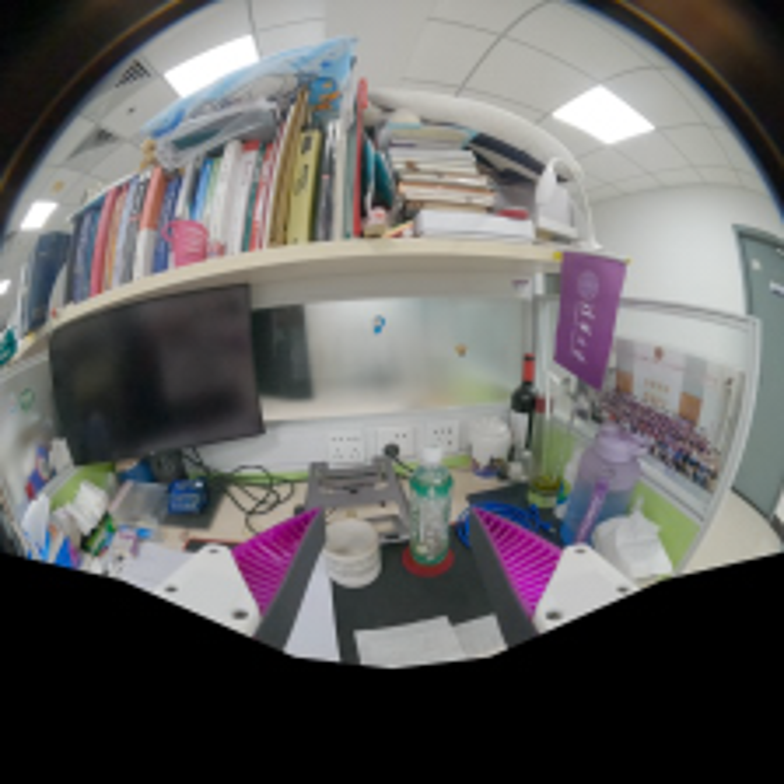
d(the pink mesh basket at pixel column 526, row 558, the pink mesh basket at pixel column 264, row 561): 100 millimetres.
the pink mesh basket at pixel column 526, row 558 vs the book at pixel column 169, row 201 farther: The book.
